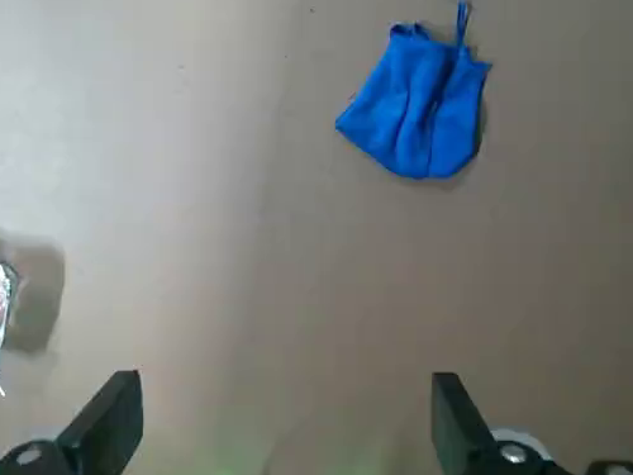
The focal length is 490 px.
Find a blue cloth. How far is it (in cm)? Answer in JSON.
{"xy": [412, 117], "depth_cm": 53.9}
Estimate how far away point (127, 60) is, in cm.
54.1
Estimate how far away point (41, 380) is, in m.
0.64
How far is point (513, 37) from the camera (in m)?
0.53
